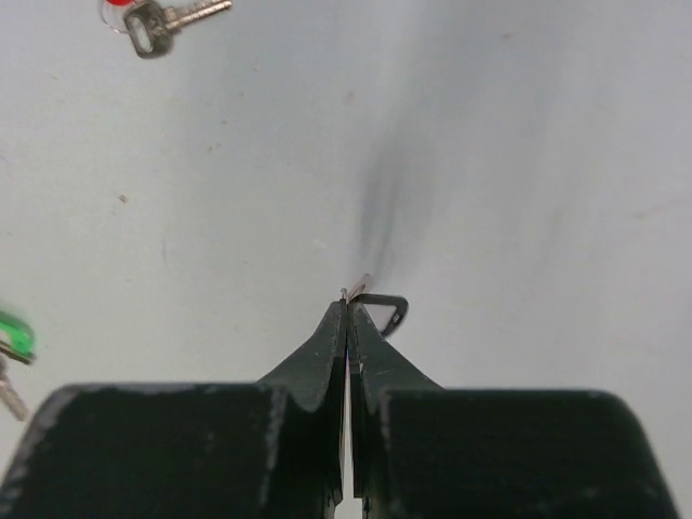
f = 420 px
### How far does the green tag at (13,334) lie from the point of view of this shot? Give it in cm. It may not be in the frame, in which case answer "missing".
25.2

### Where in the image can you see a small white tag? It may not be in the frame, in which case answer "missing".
missing

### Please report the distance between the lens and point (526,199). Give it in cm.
21.0

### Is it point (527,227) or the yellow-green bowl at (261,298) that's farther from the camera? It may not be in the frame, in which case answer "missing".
missing

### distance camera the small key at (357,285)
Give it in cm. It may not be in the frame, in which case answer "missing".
23.0

